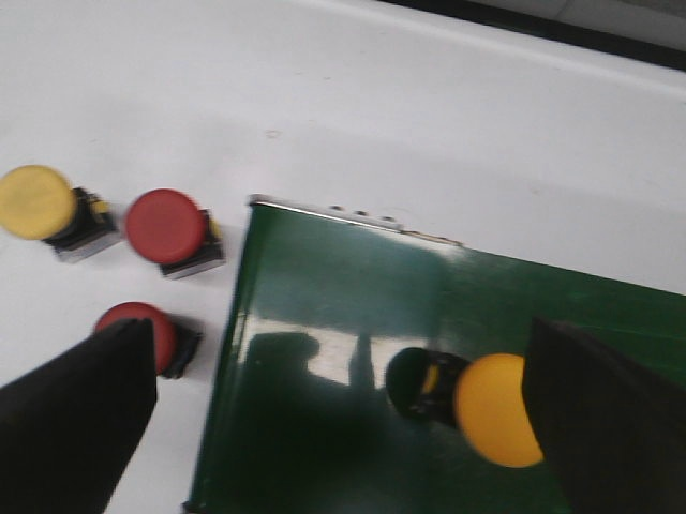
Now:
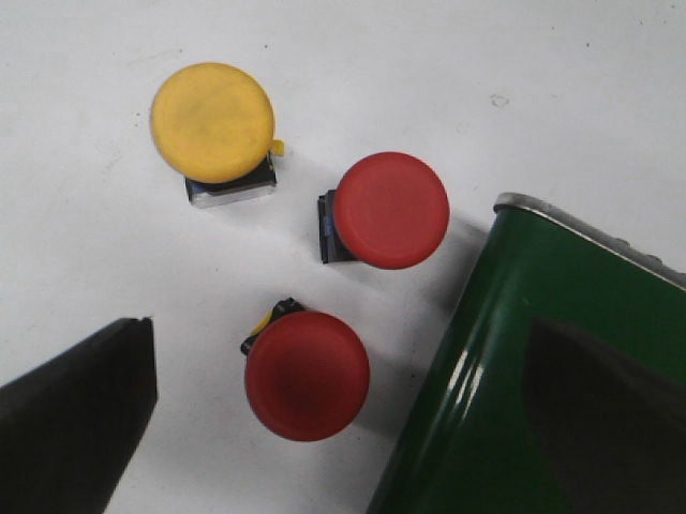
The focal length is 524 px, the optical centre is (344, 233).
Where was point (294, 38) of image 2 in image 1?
[116, 128]
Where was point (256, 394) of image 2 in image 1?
hidden
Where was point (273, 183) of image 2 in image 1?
[116, 231]
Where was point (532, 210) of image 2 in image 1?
[264, 203]
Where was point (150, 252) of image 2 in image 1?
[42, 304]
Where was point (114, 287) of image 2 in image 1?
[21, 335]
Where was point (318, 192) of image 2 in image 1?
hidden
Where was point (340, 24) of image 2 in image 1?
[147, 109]
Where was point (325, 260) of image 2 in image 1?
[165, 276]
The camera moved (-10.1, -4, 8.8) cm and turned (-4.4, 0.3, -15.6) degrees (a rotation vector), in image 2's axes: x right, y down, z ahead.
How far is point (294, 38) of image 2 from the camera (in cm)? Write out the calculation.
Same point in image 1: (116, 128)
Lens distortion: small
With the camera's turn undone = (116, 128) rotated by (4.4, -0.3, 15.6) degrees = (151, 26)
Shift in x = 151 − 294 = -143 px
Pixels from centre = 151 − 344 = -193 px
Depth = (focal length × move right − pixels from centre × move ahead) ÷ shift = (524 × (-10.1) − (-193) × 8.8) ÷ (-143) = (-5292.4 − (-1698.4)) ÷ (-143) = -3594 ÷ (-143) = 25.1 cm
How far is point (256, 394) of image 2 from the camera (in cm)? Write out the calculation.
Same point in image 1: hidden, so can't triangulate
Estimated depth ≈ 16.1 cm
